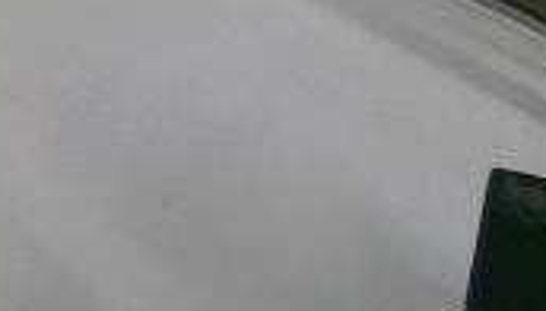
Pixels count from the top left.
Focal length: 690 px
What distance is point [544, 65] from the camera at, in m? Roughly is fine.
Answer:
0.20 m, roughly.
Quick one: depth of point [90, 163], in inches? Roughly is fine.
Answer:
That's 6 in.
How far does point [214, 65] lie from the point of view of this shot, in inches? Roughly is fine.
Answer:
Roughly 7 in.
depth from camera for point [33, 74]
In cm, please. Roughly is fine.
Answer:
Close to 18 cm.
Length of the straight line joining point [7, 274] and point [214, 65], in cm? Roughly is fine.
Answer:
Straight line: 8 cm.
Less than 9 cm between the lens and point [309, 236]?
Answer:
No
